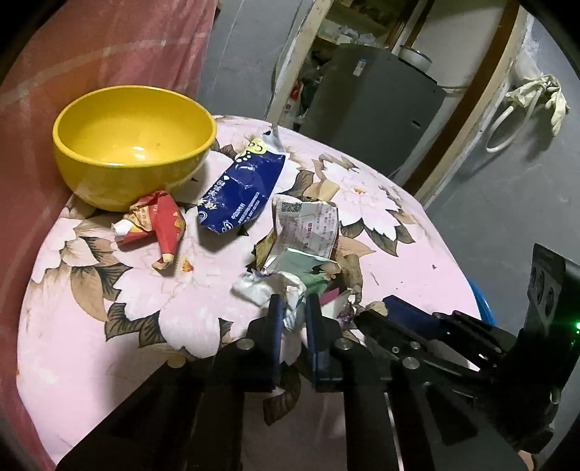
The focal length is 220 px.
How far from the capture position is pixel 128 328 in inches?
3.48

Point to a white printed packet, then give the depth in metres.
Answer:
(308, 225), 0.132 metres

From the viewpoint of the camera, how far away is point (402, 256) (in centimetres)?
20.9

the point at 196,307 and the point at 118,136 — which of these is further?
the point at 118,136

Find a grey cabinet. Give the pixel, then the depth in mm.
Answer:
(370,109), 857 mm

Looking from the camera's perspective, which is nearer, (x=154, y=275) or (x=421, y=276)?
(x=154, y=275)

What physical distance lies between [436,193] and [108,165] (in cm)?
104.7

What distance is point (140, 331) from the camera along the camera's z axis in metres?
0.091

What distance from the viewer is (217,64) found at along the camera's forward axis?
0.398 m

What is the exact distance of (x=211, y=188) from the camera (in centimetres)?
16.0

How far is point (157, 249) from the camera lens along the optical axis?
130 millimetres

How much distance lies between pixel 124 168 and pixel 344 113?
104.2cm

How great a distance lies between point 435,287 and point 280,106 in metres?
0.568

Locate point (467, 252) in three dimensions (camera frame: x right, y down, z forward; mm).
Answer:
(732, 35, 714)

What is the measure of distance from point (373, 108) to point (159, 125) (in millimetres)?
998

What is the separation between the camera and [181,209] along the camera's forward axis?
160 millimetres

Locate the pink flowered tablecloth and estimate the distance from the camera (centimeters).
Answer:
(109,326), 8.2 centimeters

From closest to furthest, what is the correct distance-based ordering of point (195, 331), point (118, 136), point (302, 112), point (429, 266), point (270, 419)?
1. point (270, 419)
2. point (195, 331)
3. point (118, 136)
4. point (429, 266)
5. point (302, 112)

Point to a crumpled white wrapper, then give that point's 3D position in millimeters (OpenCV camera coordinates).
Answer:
(294,312), at (2, 39, 122)

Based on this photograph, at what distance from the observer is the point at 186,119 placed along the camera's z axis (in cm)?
17.2

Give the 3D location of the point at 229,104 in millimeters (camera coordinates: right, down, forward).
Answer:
(-164, -372, 495)

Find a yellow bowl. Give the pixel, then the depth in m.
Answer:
(132, 145), 0.164 m

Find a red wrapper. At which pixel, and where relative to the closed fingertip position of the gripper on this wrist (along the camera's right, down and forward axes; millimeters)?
(156, 221), offset (-81, -48, -14)
